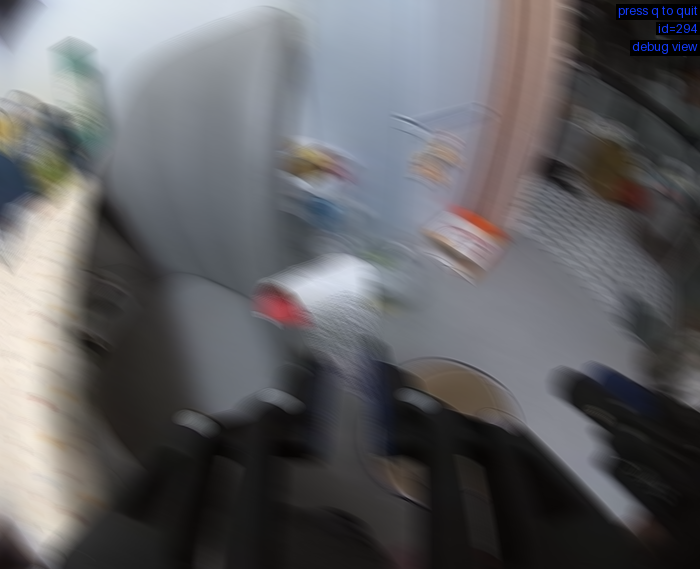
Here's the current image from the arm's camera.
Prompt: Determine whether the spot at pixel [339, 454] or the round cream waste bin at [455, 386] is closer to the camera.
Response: round cream waste bin at [455, 386]

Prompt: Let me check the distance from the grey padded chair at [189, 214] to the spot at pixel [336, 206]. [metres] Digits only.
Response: 0.519

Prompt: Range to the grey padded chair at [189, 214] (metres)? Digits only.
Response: 0.418

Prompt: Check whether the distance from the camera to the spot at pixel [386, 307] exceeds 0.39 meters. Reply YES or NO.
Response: YES.

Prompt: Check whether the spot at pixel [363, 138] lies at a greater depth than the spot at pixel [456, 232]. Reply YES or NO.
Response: NO.

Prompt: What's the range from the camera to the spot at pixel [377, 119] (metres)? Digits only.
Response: 0.709

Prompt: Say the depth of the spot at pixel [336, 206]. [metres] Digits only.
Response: 0.861

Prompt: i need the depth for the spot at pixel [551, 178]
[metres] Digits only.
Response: 1.553

